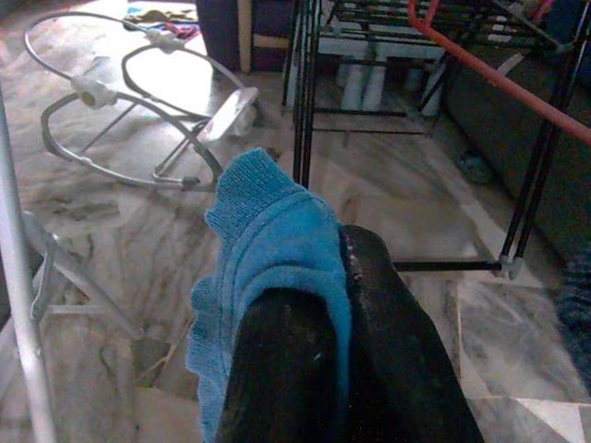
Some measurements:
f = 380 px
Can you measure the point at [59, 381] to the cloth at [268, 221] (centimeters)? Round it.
about 82 cm
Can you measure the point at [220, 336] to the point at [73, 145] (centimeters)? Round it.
about 129 cm
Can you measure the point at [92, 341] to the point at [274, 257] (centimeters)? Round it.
about 84 cm
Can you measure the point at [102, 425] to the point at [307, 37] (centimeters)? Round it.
about 80 cm
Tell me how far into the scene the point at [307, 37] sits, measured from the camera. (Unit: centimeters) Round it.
about 72 cm
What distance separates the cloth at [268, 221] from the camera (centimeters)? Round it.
about 8 cm
